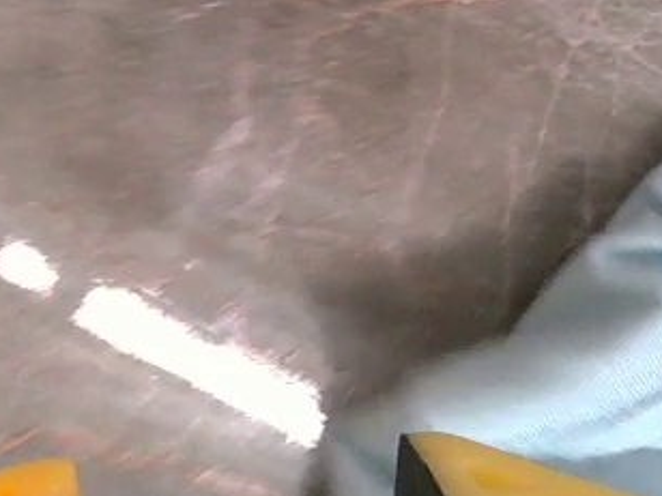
i need the depth for pixel (121, 348)
Reply in plain English. Looks like 13.4 cm.
Pixel (80, 52) is how far from the camera? Reply in plain English. I'd say 11.3 cm.
How far back from the lens is pixel (396, 228)? Reply in plain English. I'd estimate 13.0 cm.
What is the depth value of pixel (248, 301)? Reply in plain English. It's 13.3 cm away.
is pixel (248, 228) further away than 8 cm from cam
Return a boolean. True
Please give distance of pixel (555, 230) from pixel (181, 207). Reply in plain English. Just about 5.7 cm.
How far is pixel (555, 230) from me, looking through this camera? Reply in plain English. Looks like 13.4 cm.
What's the camera's distance to pixel (181, 207)? Reply in plain English. Roughly 12.5 cm from the viewpoint.
